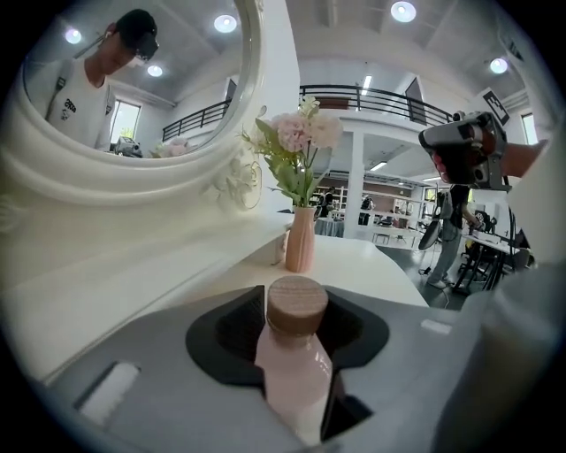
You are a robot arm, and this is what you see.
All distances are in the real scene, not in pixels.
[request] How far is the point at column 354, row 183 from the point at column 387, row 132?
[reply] About 137.8 cm.
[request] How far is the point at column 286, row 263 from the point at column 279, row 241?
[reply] About 4.8 cm.
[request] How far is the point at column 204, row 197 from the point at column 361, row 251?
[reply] About 45.0 cm.
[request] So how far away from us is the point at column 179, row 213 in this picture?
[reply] About 16.4 cm.
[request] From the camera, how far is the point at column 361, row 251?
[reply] About 39.5 cm.
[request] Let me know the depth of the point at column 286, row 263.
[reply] About 28.0 cm.
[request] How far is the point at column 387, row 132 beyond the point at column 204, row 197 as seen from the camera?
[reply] About 179.8 cm.
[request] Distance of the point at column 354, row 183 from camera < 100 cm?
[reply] Nope.
